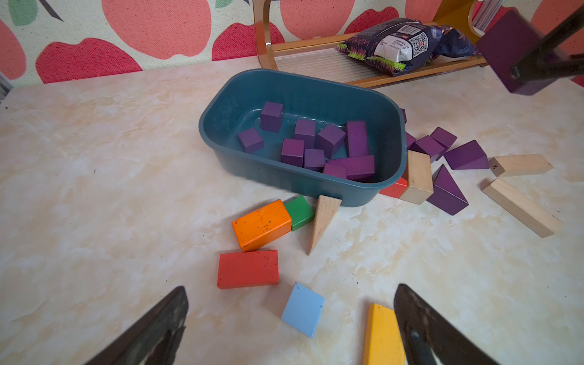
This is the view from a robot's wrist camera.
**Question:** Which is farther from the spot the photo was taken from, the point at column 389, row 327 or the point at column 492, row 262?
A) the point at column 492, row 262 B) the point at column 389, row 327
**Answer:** A

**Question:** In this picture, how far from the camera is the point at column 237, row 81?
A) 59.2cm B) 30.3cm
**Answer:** B

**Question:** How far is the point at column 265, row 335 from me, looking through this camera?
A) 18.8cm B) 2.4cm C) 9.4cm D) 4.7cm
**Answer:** A

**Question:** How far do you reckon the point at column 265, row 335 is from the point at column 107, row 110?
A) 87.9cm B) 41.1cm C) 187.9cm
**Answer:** B

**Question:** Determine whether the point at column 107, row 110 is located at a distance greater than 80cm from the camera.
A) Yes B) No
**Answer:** B

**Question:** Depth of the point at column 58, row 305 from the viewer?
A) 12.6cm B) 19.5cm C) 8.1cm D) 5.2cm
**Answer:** B

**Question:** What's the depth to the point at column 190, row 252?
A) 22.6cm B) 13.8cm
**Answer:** A

